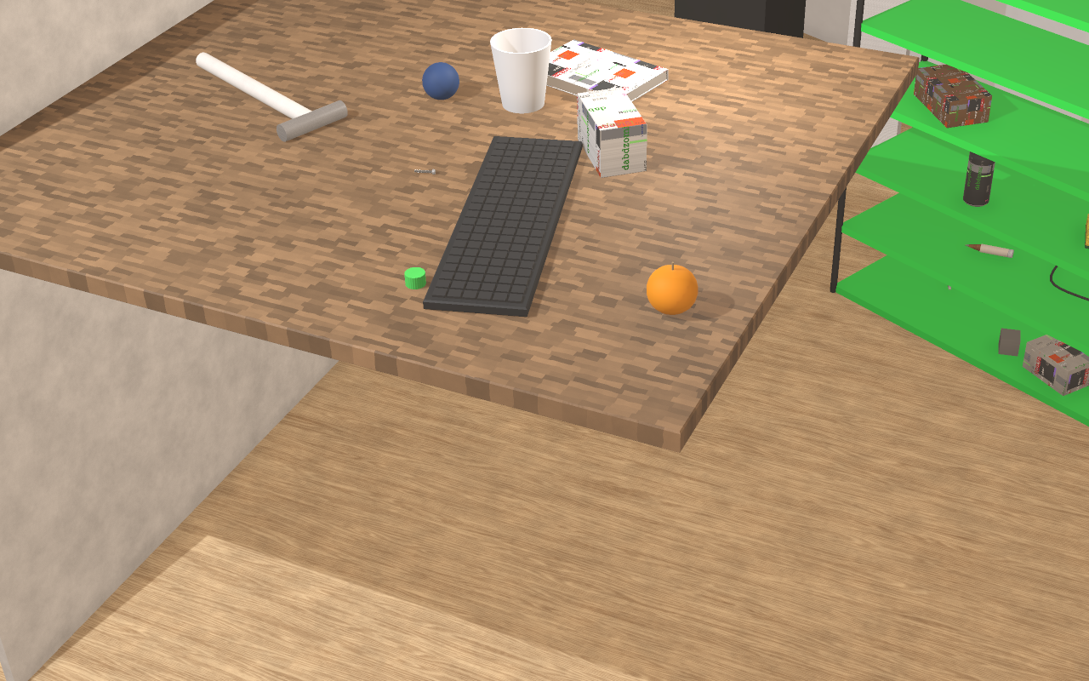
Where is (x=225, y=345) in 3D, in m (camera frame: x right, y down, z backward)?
(-0.617, 0.009, -3.012)

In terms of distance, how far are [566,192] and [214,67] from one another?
679 mm

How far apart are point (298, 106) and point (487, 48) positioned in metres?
0.369

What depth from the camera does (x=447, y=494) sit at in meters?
3.063

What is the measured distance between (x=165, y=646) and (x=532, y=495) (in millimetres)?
751

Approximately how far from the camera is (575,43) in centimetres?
249.8

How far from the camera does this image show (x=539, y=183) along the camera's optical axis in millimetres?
2135

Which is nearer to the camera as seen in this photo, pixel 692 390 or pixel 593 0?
pixel 692 390

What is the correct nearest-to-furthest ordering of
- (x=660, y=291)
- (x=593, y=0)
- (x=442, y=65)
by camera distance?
(x=660, y=291), (x=442, y=65), (x=593, y=0)

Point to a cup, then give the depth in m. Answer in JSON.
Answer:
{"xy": [521, 67], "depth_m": 2.290}

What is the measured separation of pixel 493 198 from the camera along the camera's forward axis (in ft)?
6.903

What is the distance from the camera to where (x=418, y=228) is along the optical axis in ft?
6.820

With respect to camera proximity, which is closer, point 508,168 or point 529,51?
point 508,168

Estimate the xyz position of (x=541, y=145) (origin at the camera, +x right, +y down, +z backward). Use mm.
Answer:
(-4, -279, -2226)

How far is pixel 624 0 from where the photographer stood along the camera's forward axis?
5021 millimetres

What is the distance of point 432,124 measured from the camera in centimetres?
232.3

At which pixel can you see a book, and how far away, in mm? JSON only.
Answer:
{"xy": [601, 71], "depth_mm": 2413}

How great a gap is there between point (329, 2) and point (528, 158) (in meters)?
0.703

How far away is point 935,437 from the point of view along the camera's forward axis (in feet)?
10.382
